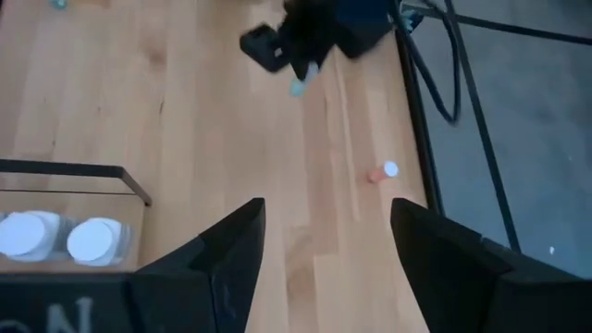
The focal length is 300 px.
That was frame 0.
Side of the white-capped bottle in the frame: left.
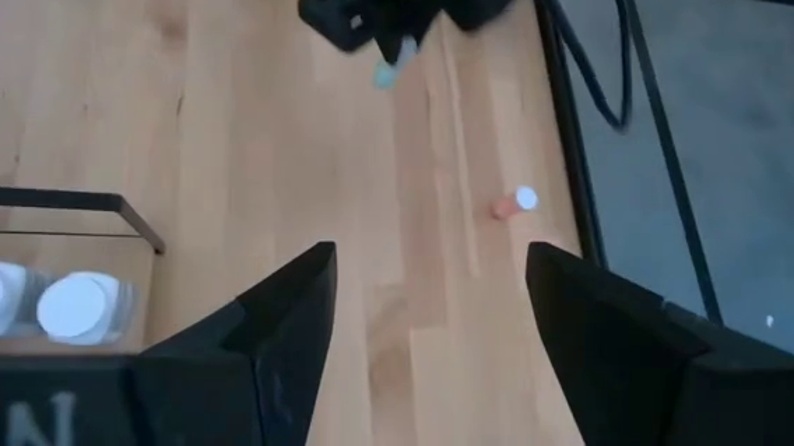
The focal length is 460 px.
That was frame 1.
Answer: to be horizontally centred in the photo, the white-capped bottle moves right.
